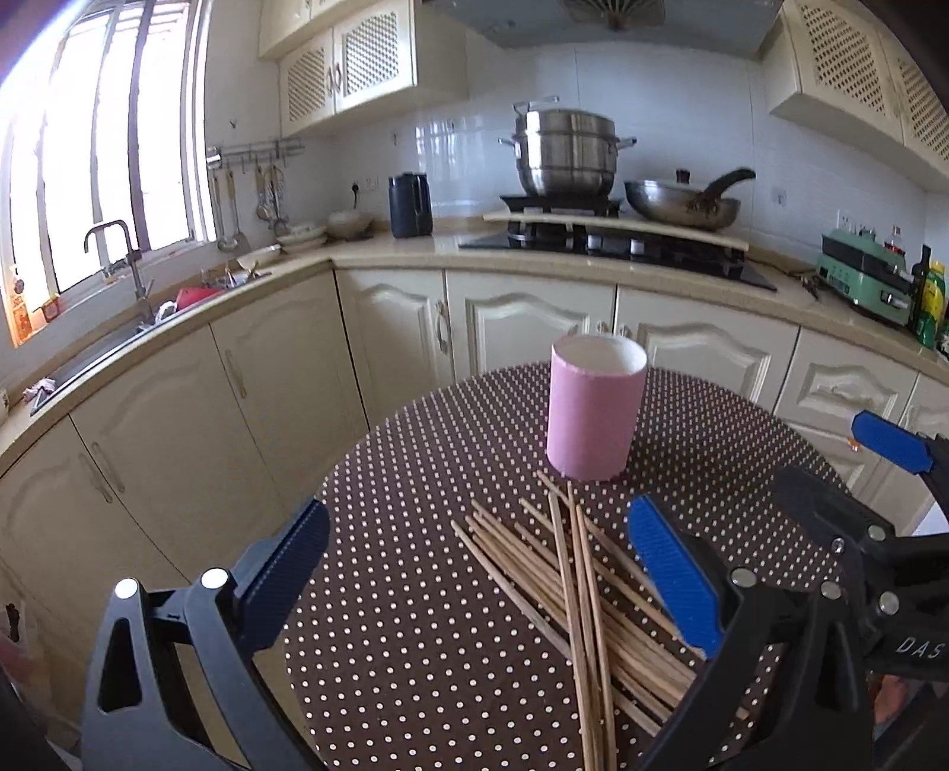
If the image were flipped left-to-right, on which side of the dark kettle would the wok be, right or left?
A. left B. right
A.
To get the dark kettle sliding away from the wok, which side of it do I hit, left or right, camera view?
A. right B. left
A.
